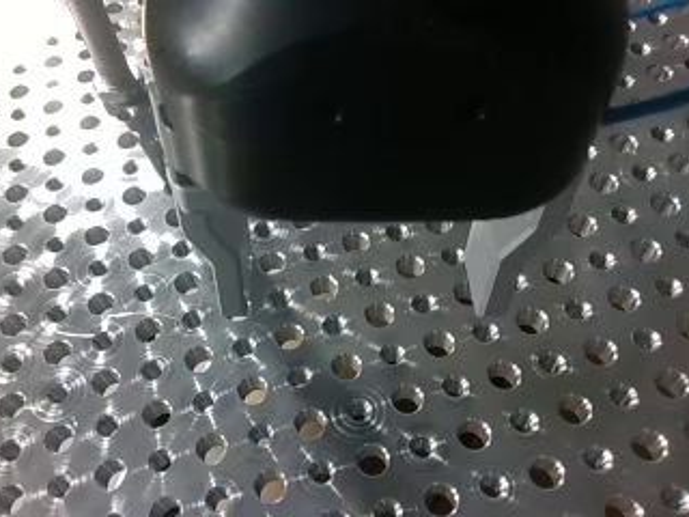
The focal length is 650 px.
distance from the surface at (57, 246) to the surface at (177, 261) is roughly 4 cm
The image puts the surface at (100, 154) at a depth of 25 cm.
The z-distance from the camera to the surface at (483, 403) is 18 cm.
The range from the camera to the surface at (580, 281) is 20 cm.
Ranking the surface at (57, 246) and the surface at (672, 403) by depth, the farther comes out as the surface at (57, 246).
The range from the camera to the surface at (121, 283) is 21 cm.
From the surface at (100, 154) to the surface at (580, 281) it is 18 cm.
